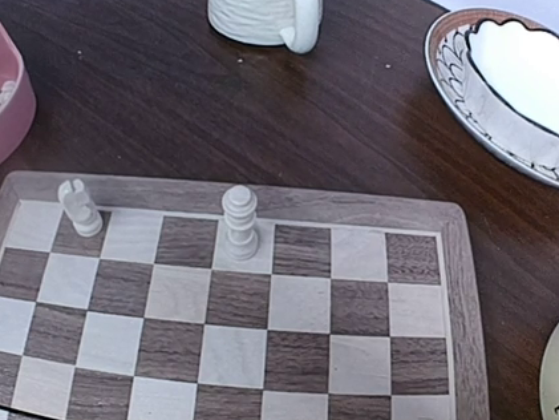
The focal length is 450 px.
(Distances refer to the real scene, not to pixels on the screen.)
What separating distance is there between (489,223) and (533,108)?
0.125 m

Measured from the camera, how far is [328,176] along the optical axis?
295 millimetres

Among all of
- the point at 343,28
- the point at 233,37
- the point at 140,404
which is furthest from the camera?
the point at 343,28

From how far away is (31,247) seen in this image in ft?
0.742

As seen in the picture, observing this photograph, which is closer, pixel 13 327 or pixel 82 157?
pixel 13 327

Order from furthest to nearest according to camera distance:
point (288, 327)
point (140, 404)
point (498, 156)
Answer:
point (498, 156) → point (288, 327) → point (140, 404)

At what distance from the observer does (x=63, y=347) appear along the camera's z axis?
19.8 centimetres

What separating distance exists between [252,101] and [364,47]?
0.122 metres

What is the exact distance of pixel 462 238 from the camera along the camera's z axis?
0.248m

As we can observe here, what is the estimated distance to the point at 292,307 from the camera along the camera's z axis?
0.220 metres

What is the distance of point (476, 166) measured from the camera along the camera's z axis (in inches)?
12.19

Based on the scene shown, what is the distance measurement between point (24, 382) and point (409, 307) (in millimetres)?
199

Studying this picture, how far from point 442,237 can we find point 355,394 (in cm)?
10.3

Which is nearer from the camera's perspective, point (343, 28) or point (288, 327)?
point (288, 327)

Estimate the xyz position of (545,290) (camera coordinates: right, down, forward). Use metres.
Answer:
(0.176, 0.051, 0.260)

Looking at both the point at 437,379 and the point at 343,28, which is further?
the point at 343,28

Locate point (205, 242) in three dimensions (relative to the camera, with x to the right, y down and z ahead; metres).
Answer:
(-0.039, 0.017, 0.236)

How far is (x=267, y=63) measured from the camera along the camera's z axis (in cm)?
35.3

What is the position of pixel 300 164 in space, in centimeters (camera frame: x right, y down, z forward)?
(1.4, -3.0, 29.9)

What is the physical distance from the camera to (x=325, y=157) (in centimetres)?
30.4

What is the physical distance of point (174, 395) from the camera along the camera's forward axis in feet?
0.630

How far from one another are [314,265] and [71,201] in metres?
0.128

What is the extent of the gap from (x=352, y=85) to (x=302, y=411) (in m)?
0.247
